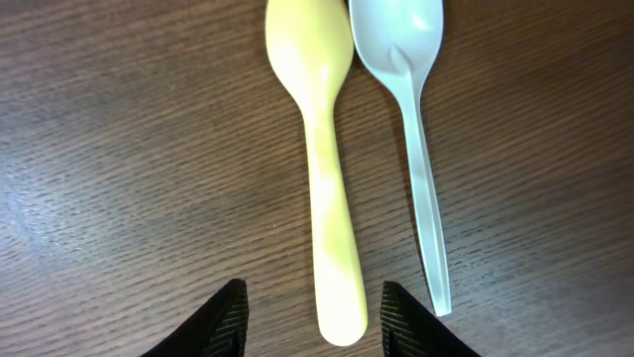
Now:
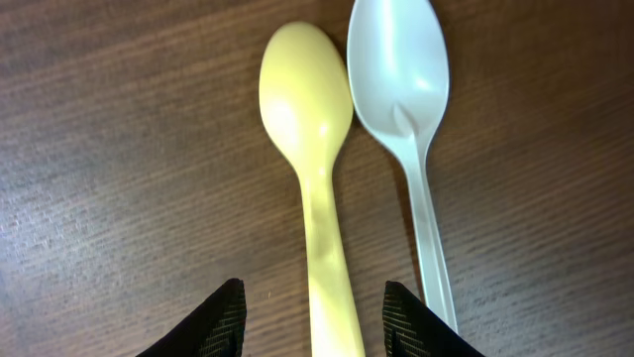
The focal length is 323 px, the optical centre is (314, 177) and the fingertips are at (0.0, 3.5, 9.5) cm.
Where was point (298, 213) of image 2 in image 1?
[301, 149]
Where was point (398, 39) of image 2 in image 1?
out of view
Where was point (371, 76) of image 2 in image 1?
[372, 17]
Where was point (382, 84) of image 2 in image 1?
[382, 25]
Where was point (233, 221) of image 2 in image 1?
[240, 156]
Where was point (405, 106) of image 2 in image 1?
[401, 47]
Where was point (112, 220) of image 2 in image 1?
[125, 156]
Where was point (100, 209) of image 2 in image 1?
[113, 145]
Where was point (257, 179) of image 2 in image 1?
[262, 117]
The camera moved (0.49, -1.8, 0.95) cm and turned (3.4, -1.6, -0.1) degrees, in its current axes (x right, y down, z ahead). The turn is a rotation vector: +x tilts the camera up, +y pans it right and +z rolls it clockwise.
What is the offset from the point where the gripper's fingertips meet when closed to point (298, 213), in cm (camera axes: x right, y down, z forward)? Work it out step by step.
Same point in image 1: (301, 149)
Lens distortion: small
Corrected for the turn = (301, 149) rotated by (-3.4, 1.6, 0.1) degrees = (310, 168)
Parallax in y = 168 − 213 = -45 px
Pixels from centre = 168 − 177 = -9 px
Depth = (focal length × move down − pixels from centre × move ahead) ÷ parallax = (323 × (-1.8) − (-9) × 0.95) ÷ (-45) = (-581.4 − (-8.55)) ÷ (-45) = -572.85 ÷ (-45) = 12.7 cm
Right of the camera = (x − centre x) × depth ÷ focal length = (298 − 314) × 12.7 ÷ 323 = -0.6 cm
Down from the camera = (y − centre y) × depth ÷ focal length = (213 − 177) × 12.7 ÷ 323 = 1.4 cm
Offset = (right, down, depth) − fingertips = (-0.6, 1.4, 12.7) − (0.0, 3.5, 9.5) = (-0.6, -2.1, 3.2) cm
Between the fingers? no
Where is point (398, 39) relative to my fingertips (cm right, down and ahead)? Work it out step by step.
Same point in image 1: out of view, so can't triangulate
Estimated depth ≈ 11.7 cm
Right of the camera = (x − centre x) × depth ÷ focal length = (398 − 314) × 11.7 ÷ 323 = 3.0 cm
Down from the camera = (y − centre y) × depth ÷ focal length = (39 − 177) × 11.7 ÷ 323 = -5.0 cm
Offset = (right, down, depth) − fingertips = (3.0, -5.0, 11.7) − (0.0, 3.5, 9.5) = (3.0, -8.5, 2.2) cm
Between the fingers? no
